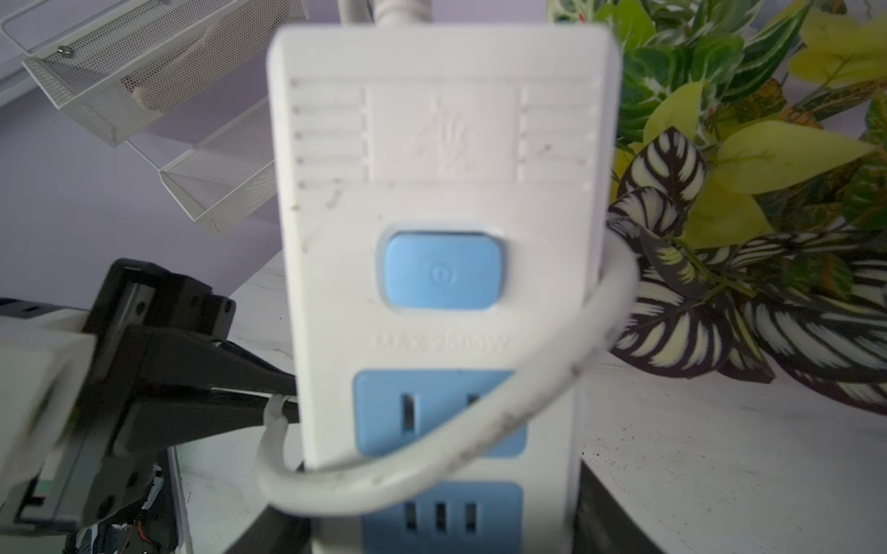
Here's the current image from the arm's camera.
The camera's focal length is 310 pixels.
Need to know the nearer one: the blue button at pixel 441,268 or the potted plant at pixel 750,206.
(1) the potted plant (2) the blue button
2

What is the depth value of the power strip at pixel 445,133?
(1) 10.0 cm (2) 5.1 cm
2

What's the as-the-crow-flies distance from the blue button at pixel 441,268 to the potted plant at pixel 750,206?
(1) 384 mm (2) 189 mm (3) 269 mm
2

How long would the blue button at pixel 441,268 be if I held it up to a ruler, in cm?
2.1 cm

